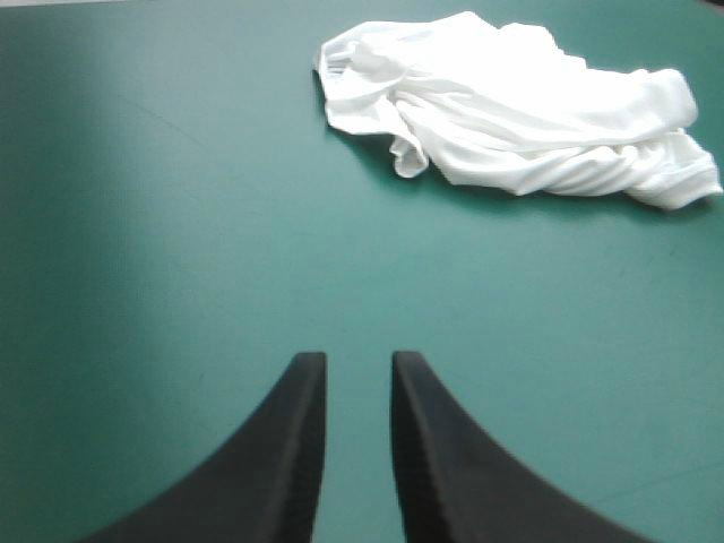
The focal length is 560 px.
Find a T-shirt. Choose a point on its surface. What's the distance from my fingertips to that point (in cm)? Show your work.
Where the fingertips would meet: pixel (364, 390), depth: about 12.0 cm
T-shirt: pixel (509, 102), depth: about 48.5 cm
Forward = object depth - fingertip depth = 48.5 - 12.0 = 36.5 cm
Right of the fingertips: about 13.0 cm
Down from the fingertips: about -15.4 cm
Straight-line distance = sqrt(forward^2 + right^2 + down^2) = sqrt(36.5^2 + 13.0^2 + (-15.4)^2) = 41.7 cm
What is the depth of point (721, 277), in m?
0.41
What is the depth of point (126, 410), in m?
0.28
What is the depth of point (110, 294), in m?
0.33
